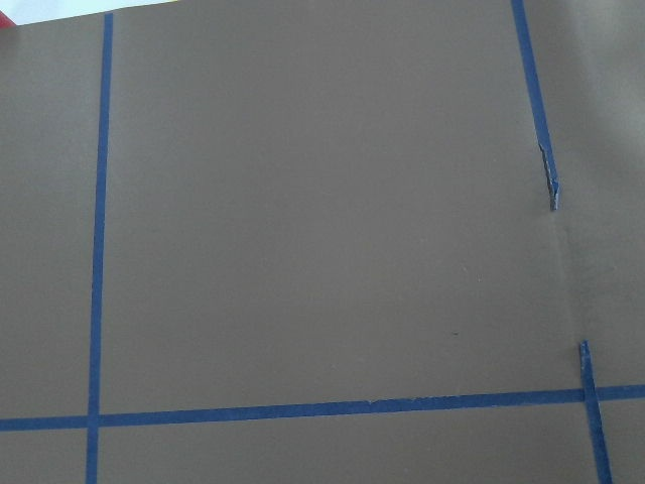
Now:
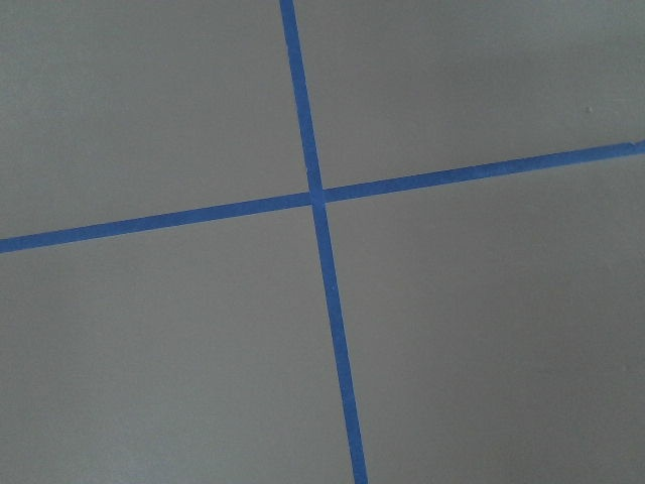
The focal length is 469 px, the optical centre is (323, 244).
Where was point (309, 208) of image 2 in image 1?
[85, 429]
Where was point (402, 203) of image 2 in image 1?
[162, 435]
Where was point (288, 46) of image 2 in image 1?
[94, 290]
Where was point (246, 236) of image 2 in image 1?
[31, 448]
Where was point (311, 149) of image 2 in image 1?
[96, 378]
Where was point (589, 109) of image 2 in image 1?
[331, 366]
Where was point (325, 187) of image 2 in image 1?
[101, 413]
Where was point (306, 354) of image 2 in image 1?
out of view
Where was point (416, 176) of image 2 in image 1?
[177, 412]
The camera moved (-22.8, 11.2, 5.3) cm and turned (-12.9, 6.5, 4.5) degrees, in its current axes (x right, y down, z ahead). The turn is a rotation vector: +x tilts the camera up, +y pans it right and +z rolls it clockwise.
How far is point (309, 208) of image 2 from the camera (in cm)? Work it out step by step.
In image 1: (85, 429)
Lens distortion: small
With the camera's turn undone = (85, 429) rotated by (12.9, -6.5, -4.5) degrees = (44, 342)
Parallax in x = 44 - 309 = -265 px
Pixels from centre = 44 - 323 = -279 px
Depth = (focal length * move right - pixels from centre * move ahead) / parallax = (469 * (-22.8) - (-279) * 5.3) / (-265) = (-10693.2 - (-1478.7)) / (-265) = -9214.5 / (-265) = 34.8 cm
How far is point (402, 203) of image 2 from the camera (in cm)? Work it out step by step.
In image 1: (162, 435)
Lens distortion: small
With the camera's turn undone = (162, 435) rotated by (12.9, -6.5, -4.5) degrees = (124, 339)
Parallax in x = 124 - 402 = -278 px
Pixels from centre = 124 - 323 = -199 px
Depth = (focal length * move right - pixels from centre * move ahead) / parallax = (469 * (-22.8) - (-199) * 5.3) / (-278) = (-10693.2 - (-1054.7)) / (-278) = -9638.5 / (-278) = 34.7 cm
